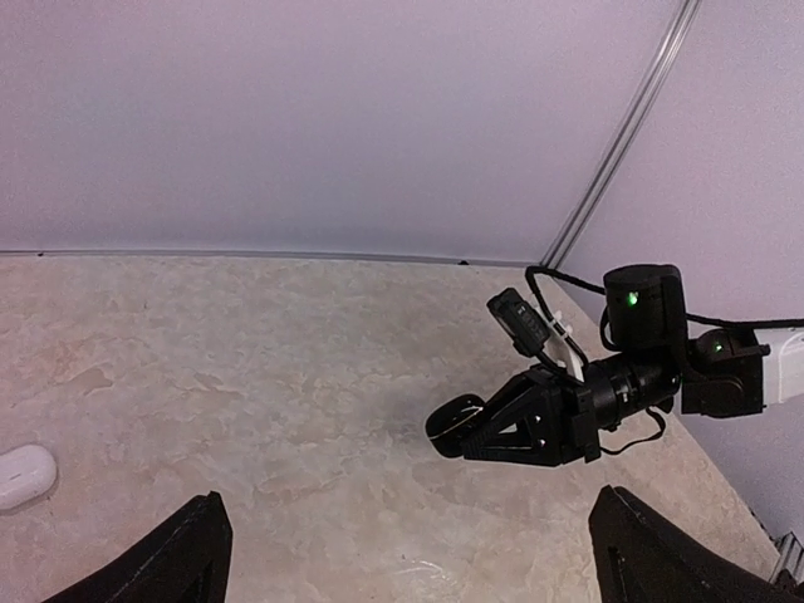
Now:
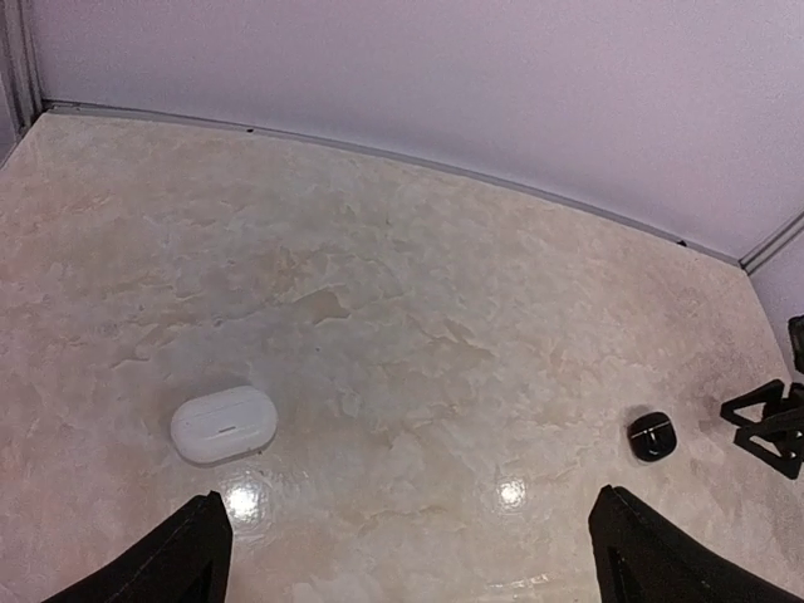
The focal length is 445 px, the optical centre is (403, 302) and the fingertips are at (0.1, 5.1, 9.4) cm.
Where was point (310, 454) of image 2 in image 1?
[87, 495]
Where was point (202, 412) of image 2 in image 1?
out of view
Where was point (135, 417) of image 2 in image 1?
out of view
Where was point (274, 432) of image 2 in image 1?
[55, 479]
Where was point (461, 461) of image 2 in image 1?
[218, 485]
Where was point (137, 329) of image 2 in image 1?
out of view
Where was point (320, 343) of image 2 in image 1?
[90, 408]
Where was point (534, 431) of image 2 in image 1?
[290, 451]
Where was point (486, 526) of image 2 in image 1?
[252, 539]
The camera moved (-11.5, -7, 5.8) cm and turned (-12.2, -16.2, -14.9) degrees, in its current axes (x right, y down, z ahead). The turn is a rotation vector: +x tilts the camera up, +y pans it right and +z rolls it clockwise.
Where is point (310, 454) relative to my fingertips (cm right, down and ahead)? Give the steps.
Same point in image 1: (87, 495)
Lens distortion: too large to triangulate
Depth by eye ~ 26.8 cm
Right of the camera ~ -5.9 cm
Down from the camera ~ 9.7 cm
Offset = (right, down, depth) - fingertips = (-5.9, 9.7, 26.8) - (0.1, 5.1, 9.4) = (-6.0, 4.6, 17.4) cm
Would the fingertips close on that exact spot? no
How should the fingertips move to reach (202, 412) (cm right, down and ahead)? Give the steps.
Same point in image 1: out of view, so can't triangulate
Depth by eye ~ 23.6 cm
Right of the camera ~ -11.7 cm
Down from the camera ~ 6.4 cm
Offset = (right, down, depth) - fingertips = (-11.7, 6.4, 23.6) - (0.1, 5.1, 9.4) = (-11.8, 1.3, 14.2) cm
Would the fingertips close on that exact spot? no
